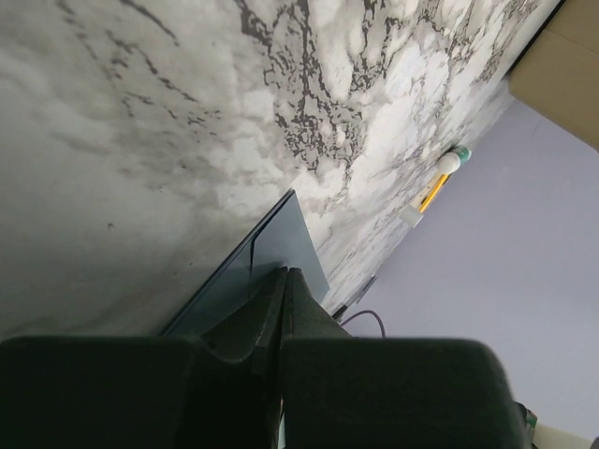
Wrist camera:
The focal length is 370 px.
Estimate the camera's range to pixel x=374, y=128. I need it in cm. It's 12.9 centimeters away.
Along the viewing direction, how far away is pixel x=244, y=197 (cm)? Estimated at 8.5 centimeters.
How far back is pixel x=487, y=205 relative to pixel x=309, y=262, as seen by the camera (cm)? Around 63.2 centimeters, I think.
What's the range from the camera to pixel x=503, y=234 (cm)? Maybe 81.3 centimeters.
From the camera, how far is pixel x=52, y=21 (cm)? 3.2 centimeters.
Tell me how far into the scene pixel x=491, y=202 sits, measured from the camera. I need it in cm. 81.1 centimeters.
